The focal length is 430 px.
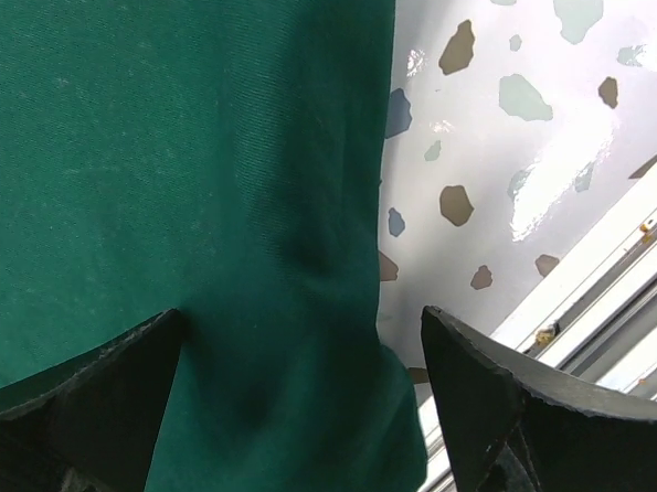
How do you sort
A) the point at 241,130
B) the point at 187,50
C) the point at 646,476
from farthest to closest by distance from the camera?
the point at 187,50
the point at 241,130
the point at 646,476

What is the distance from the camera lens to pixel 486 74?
156mm

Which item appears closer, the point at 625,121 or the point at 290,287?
the point at 290,287

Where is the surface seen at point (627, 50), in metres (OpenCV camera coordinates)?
(0.101, -0.066, 0.144)

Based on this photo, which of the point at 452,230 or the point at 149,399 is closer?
the point at 149,399

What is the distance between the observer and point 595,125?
5.94 inches

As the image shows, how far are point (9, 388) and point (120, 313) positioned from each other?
7.9 centimetres

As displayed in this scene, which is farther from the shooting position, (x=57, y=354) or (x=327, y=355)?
(x=57, y=354)

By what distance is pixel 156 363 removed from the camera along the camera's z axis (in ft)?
0.404

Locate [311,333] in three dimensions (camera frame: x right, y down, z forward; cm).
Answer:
(-0.5, 2.6, 12.8)

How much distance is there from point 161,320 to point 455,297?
0.111m

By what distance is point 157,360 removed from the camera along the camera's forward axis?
12.4cm

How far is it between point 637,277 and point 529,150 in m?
0.066

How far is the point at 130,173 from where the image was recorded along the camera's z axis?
14.7cm

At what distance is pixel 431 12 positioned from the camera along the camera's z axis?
15.6 centimetres

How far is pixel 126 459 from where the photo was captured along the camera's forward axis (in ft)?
0.340

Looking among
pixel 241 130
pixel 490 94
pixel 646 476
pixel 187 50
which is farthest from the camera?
pixel 490 94

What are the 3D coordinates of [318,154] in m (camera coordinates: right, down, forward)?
(-0.003, -0.025, 0.117)

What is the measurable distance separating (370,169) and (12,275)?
5.70 inches

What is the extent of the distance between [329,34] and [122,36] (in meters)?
0.073

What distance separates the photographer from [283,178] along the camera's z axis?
0.112 m

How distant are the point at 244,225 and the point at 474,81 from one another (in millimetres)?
103

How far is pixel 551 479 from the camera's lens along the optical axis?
0.224 feet
